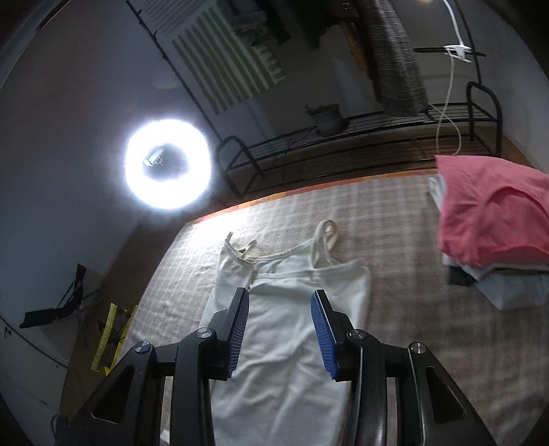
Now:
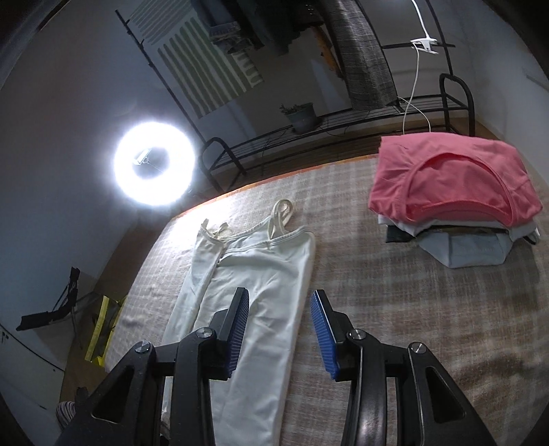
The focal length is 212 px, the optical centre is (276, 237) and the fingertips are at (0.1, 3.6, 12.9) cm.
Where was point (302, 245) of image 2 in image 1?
[354, 280]
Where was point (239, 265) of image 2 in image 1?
[275, 296]
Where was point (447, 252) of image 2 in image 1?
[501, 295]
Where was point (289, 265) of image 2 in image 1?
[338, 302]
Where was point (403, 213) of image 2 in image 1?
[474, 259]
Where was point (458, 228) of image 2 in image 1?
[513, 270]
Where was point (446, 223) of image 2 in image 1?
[505, 266]
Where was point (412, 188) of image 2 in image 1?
[481, 228]
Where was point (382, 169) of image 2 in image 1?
[450, 201]
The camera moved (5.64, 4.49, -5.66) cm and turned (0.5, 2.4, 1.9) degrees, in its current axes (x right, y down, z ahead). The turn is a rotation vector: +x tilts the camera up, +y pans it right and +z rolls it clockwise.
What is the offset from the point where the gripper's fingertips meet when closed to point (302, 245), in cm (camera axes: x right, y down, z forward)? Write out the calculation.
Match in image 1: (354, 280)
Lens distortion: too large to triangulate
Depth by eye ≈ 33.0 cm
Right of the camera ≈ 4.0 cm
Down from the camera ≈ 1.1 cm
Offset = (right, down, depth) − fingertips = (4.0, 1.1, 33.0) − (0.1, 3.6, 12.9) = (3.9, -2.5, 20.1) cm
Would the fingertips close on that exact spot? no
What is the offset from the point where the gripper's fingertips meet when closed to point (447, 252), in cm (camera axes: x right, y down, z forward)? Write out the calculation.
Match in image 1: (501, 295)
Lens distortion: too large to triangulate
Depth by eye ≈ 20.4 cm
Right of the camera ≈ 21.8 cm
Down from the camera ≈ 1.9 cm
Offset = (right, down, depth) − fingertips = (21.8, 1.9, 20.4) − (0.1, 3.6, 12.9) = (21.7, -1.7, 7.5) cm
Would the fingertips close on that exact spot? no
